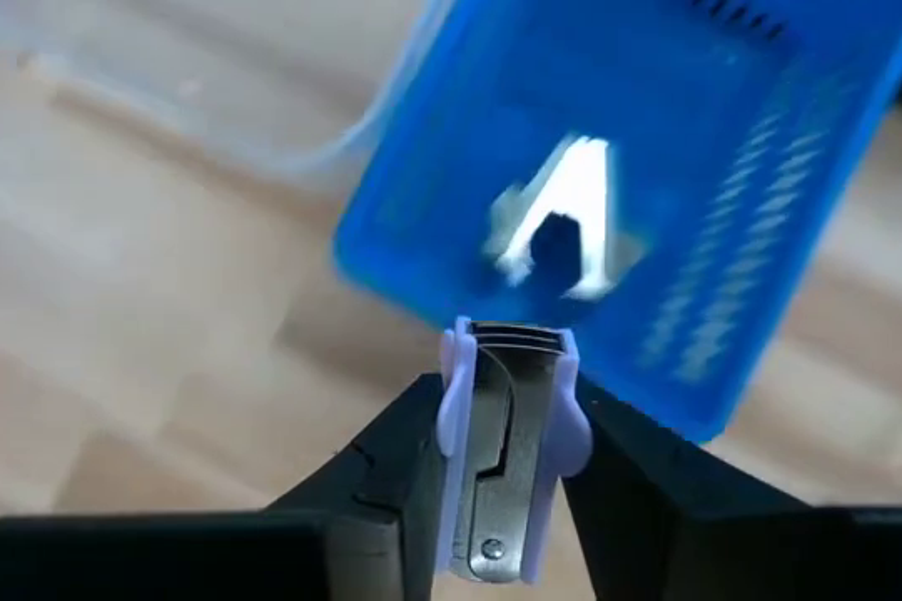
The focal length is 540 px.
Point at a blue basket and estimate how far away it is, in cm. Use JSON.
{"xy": [735, 90], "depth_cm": 19.5}
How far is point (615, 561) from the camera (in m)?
0.07
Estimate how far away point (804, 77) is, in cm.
17.9
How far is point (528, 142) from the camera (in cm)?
19.8
